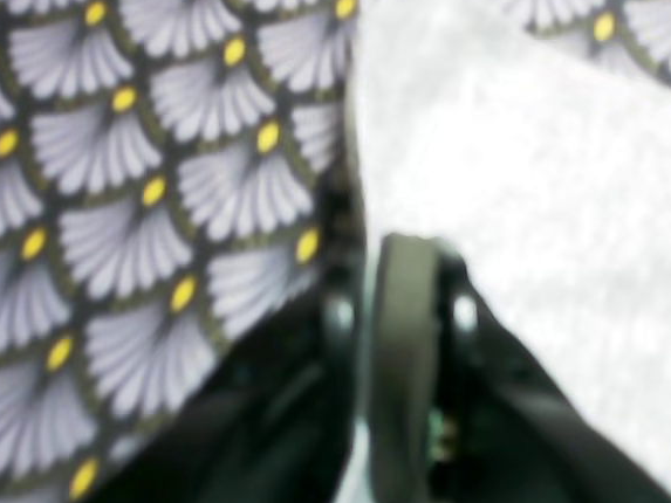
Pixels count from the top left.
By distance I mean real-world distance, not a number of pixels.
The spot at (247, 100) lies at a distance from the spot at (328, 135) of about 0.9 inches.
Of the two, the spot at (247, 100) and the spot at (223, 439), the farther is the spot at (247, 100).
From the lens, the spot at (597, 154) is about 5.2 inches away.
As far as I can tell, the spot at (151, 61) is 6.5 inches from the camera.
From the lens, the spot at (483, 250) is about 4.9 inches away.
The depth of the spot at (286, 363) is 3.4 inches.
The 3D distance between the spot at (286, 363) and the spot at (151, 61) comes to 4.2 inches.
